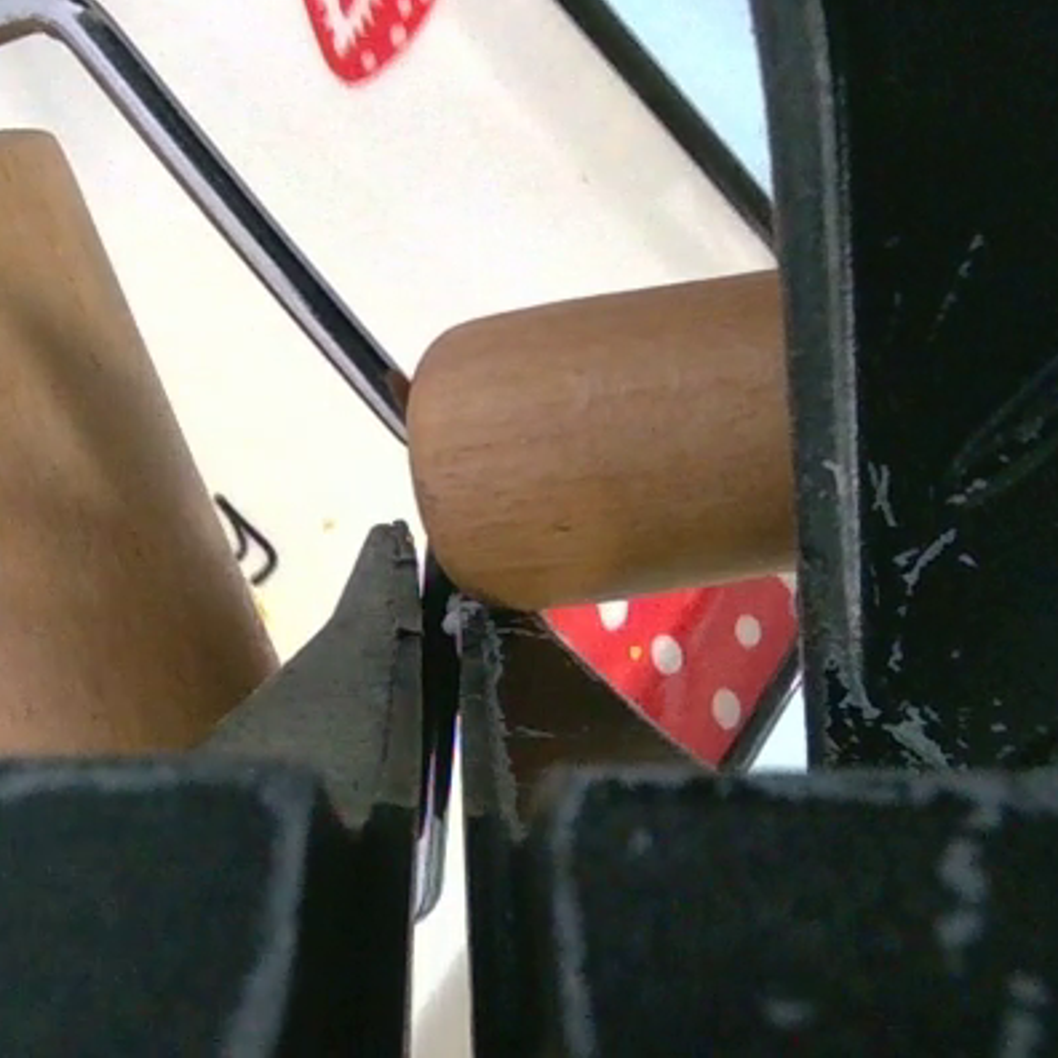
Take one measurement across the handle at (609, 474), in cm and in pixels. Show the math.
Physical span ~ 2.7 cm
Opposite edges: (583, 301), (627, 594)
Span in pixels = sqrt((627 - 583)**2 + (594 - 301)**2) = 296 px
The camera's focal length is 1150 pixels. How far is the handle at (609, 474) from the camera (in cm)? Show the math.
Depth = focal length * physical span / span in pixels = 1150 * 2.7 / 296 = 10.5 cm
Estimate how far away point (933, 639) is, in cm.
8.2
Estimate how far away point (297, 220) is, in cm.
21.2
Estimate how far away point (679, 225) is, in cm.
25.1
